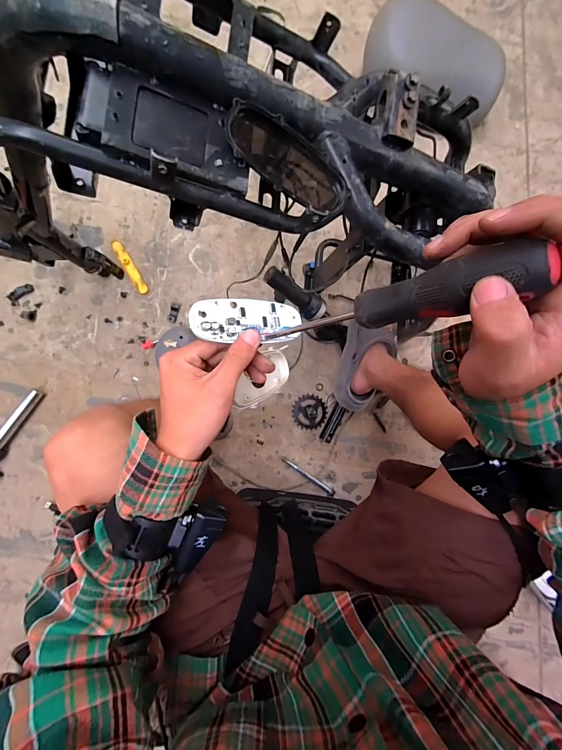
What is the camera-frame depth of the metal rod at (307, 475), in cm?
78.4
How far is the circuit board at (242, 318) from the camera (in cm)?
29.4
